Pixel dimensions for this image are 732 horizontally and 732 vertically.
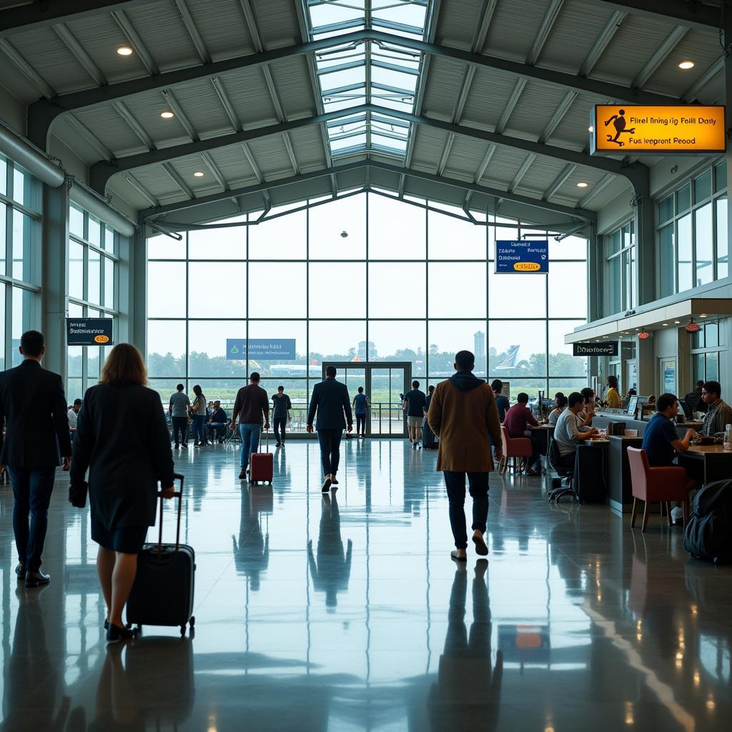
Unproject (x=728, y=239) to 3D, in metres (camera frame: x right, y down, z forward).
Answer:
(6.00, -2.10, 13.34)

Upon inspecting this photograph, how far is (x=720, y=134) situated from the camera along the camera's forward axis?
35.5ft

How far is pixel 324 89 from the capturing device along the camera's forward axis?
17.0 metres

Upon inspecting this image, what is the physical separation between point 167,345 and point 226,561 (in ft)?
58.8

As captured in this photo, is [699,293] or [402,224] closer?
[699,293]

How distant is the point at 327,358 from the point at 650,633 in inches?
771

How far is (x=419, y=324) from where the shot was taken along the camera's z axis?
23.6 meters

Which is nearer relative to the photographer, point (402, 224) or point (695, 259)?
point (695, 259)

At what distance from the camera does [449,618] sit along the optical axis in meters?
4.56

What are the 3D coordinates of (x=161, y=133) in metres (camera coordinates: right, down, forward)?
(-4.40, -5.00, 17.28)

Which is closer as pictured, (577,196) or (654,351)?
(654,351)

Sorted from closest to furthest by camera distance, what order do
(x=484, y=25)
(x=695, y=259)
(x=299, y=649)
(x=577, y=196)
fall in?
(x=299, y=649) → (x=484, y=25) → (x=695, y=259) → (x=577, y=196)

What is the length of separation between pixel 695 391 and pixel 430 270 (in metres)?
10.6

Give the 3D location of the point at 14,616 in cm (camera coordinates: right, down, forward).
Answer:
(-200, 143, 459)

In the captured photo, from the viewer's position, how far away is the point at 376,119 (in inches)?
764

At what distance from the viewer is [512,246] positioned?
19297mm

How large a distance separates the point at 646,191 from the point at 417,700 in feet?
56.1

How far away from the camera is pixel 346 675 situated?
3.66 metres

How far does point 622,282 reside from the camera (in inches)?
831

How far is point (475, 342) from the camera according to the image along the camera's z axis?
23.5m

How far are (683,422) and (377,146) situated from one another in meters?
12.1

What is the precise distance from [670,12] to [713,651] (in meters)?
9.93

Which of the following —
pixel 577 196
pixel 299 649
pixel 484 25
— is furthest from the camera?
pixel 577 196
